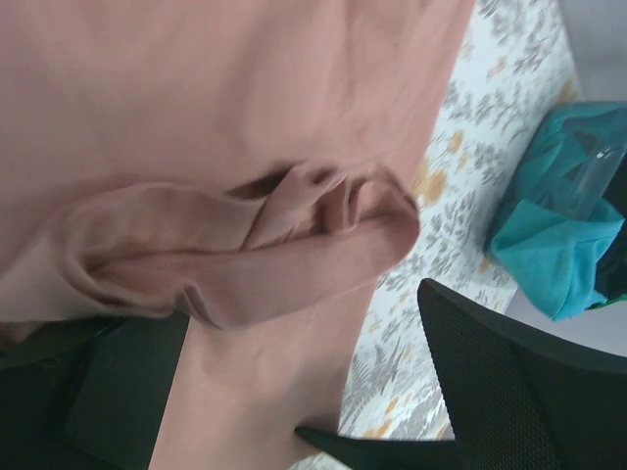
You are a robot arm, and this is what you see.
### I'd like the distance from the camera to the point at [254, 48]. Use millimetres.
135 millimetres

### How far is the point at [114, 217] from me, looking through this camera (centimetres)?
11.4 centimetres

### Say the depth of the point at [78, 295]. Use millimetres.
106 millimetres

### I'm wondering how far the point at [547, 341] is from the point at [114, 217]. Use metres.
0.119 metres

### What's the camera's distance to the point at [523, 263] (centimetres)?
35.3 centimetres

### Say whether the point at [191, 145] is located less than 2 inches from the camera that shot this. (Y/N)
N

